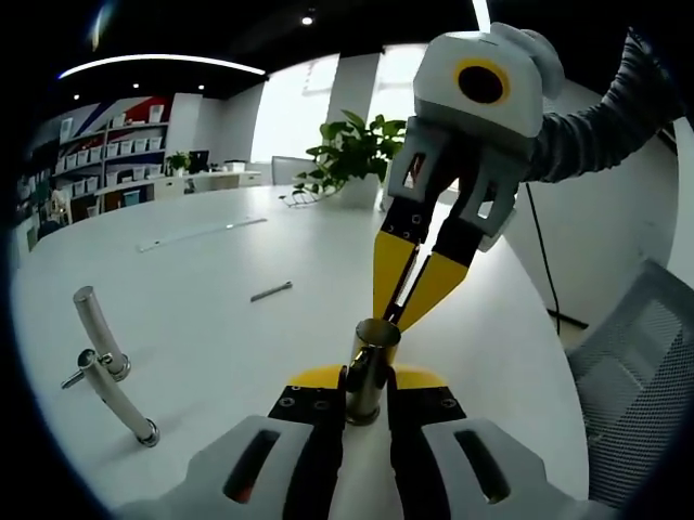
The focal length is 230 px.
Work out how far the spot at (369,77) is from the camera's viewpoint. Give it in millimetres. 2195
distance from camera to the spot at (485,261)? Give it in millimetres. 456
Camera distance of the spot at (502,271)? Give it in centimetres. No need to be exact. 41
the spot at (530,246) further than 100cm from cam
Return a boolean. true
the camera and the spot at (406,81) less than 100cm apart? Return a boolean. false
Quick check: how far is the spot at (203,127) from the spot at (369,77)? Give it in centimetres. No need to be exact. 410
